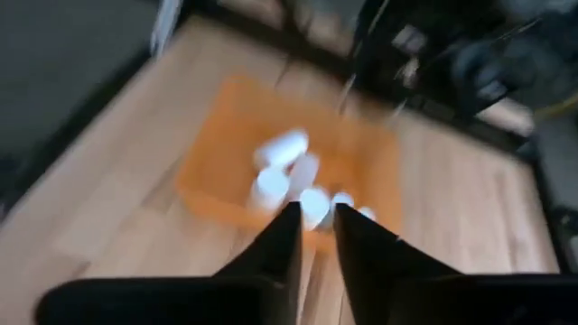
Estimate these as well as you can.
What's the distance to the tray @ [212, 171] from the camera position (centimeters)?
Relative to the camera, the tray @ [212, 171] sits at a depth of 37.1 cm.

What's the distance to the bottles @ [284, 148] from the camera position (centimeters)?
Relative to the camera, the bottles @ [284, 148] sits at a depth of 37.8 cm.

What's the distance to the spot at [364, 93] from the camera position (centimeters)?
Relative to the camera, the spot at [364, 93] sits at a depth of 54.8 cm.

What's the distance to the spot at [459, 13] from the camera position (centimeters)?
Relative to the camera, the spot at [459, 13] sits at a depth of 29.5 cm.

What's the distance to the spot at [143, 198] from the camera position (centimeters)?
Relative to the camera, the spot at [143, 198] sits at a depth of 32.9 cm.

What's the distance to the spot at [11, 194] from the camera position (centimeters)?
Relative to the camera, the spot at [11, 194] sits at a depth of 28.6 cm.

